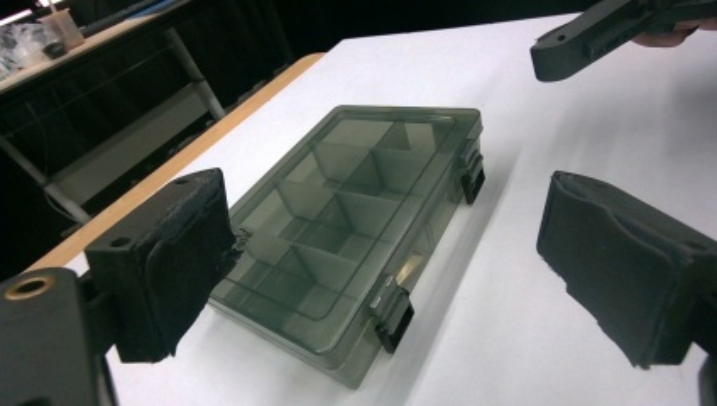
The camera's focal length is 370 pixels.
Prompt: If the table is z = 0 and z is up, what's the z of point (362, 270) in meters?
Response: 0.045

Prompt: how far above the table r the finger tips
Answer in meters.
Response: 0.113

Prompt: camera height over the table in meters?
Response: 0.187

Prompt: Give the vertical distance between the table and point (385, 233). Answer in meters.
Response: 0.046

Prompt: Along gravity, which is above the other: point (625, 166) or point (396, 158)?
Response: point (396, 158)

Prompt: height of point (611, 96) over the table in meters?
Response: 0.000

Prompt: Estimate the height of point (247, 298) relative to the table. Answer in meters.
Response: 0.045

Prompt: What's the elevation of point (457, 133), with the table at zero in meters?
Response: 0.047

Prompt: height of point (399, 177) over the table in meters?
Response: 0.022

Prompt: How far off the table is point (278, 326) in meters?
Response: 0.045

